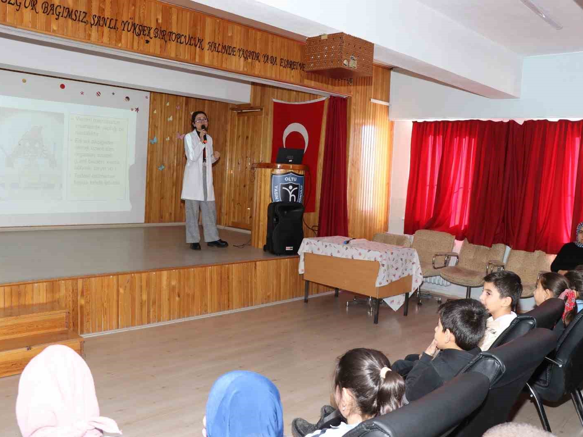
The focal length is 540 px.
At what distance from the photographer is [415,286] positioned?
5979mm

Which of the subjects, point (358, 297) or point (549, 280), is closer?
point (549, 280)

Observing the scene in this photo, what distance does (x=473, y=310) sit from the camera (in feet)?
8.04

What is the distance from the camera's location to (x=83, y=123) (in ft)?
26.1

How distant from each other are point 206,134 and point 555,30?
152 inches

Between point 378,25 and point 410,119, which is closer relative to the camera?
point 378,25

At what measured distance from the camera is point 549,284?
3.34 meters

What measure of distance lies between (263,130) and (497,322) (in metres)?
6.31

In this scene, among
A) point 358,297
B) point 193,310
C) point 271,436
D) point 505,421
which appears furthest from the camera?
point 358,297

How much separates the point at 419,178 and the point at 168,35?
13.0 ft

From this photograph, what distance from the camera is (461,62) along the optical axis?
5208 mm

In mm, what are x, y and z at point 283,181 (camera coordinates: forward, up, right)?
(6582, 454, -95)

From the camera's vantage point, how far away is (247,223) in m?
9.34

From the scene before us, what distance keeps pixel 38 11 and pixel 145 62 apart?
310cm

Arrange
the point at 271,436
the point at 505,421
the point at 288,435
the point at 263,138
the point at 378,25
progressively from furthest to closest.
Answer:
the point at 263,138 → the point at 378,25 → the point at 288,435 → the point at 505,421 → the point at 271,436

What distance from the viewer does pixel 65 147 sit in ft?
25.6

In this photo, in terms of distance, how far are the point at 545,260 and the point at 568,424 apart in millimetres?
3091

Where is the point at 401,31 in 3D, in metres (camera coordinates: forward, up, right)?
(4.37, 1.52, 0.90)

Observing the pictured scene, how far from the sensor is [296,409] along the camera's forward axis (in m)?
3.52

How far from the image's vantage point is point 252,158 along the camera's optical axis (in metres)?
9.28

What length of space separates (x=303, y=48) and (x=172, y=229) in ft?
12.8

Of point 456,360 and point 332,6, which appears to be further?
point 332,6

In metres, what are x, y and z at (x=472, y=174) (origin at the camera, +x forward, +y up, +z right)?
(6.83, 0.56, 2.31)
